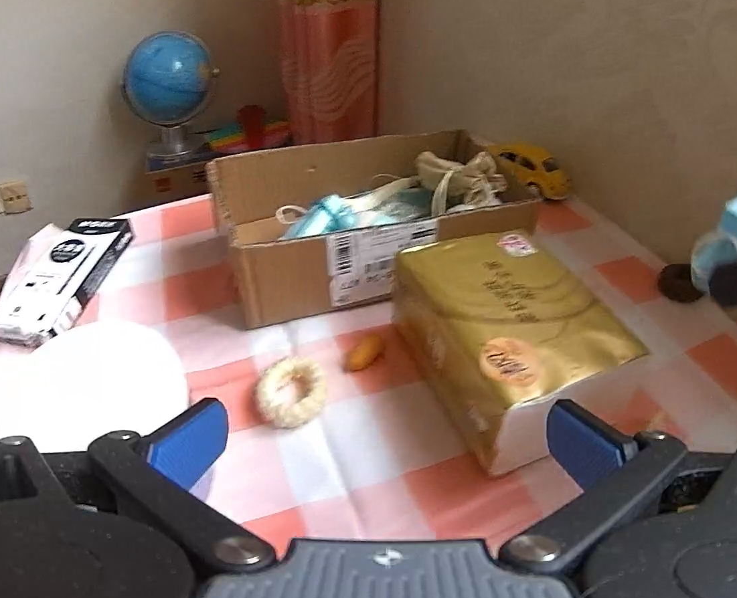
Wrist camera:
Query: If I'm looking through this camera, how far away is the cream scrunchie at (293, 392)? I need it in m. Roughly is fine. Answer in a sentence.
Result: Looking through the camera, the cream scrunchie at (293, 392) is about 0.28 meters away.
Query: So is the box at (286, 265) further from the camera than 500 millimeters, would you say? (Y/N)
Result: N.
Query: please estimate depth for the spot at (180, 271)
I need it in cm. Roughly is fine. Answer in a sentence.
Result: The camera sees the spot at (180, 271) at a depth of 39 centimeters.
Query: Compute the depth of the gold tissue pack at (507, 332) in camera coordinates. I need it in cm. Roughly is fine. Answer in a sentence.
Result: The gold tissue pack at (507, 332) lies at roughly 24 centimeters from the camera.
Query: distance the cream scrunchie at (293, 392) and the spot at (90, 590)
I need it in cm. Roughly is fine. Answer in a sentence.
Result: Taking depth into account, the cream scrunchie at (293, 392) and the spot at (90, 590) are 24 centimeters apart.
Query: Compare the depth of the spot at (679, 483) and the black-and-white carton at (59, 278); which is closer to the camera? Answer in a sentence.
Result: From the camera's viewpoint, the closer of the spot at (679, 483) and the black-and-white carton at (59, 278) is the spot at (679, 483).
